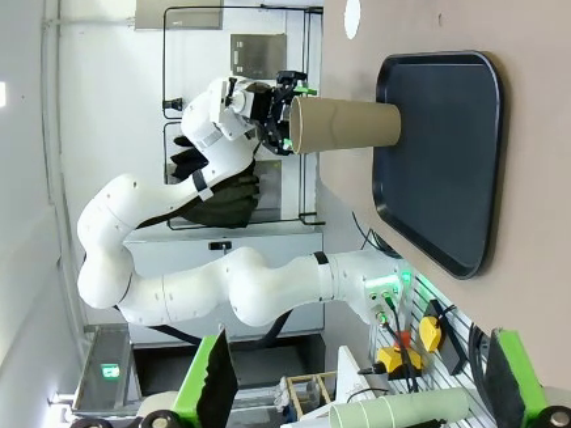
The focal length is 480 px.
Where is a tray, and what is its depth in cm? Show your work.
Location: (434, 179)
Endpoints: (432, 258), (442, 53)
Size in pixels = √((442 − 432)² + (258 − 53)²) = 205 px
Real size ≈ 26.3 cm
Distance = focal length × real size / size in pixels = 480 × 26.3 / 205 = 61.6 cm
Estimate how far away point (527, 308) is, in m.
0.447
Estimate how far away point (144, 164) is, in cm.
410.5
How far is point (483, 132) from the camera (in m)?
0.501
